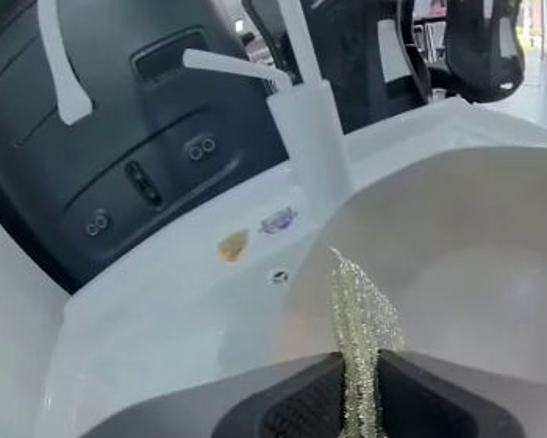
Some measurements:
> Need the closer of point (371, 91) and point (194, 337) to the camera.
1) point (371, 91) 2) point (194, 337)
2
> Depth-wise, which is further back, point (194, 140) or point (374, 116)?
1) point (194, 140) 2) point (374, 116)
2
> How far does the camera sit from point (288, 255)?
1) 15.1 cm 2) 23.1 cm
2
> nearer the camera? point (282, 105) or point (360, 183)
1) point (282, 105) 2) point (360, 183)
1
